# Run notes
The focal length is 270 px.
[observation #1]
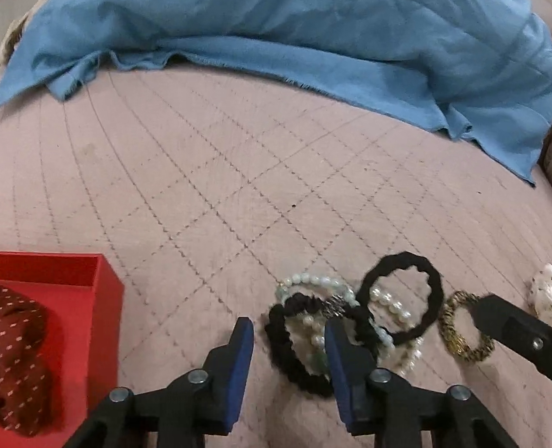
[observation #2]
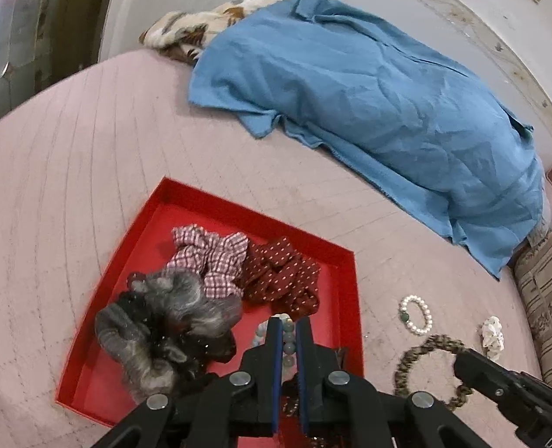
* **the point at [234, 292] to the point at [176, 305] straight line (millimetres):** 65
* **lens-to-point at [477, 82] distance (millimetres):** 550
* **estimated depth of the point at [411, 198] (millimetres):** 549
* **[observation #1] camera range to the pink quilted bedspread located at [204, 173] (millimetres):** 184
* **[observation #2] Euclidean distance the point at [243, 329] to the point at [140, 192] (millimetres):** 193
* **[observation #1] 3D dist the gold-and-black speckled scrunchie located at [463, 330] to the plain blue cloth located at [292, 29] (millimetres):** 365
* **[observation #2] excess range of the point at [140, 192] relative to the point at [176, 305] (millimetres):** 124
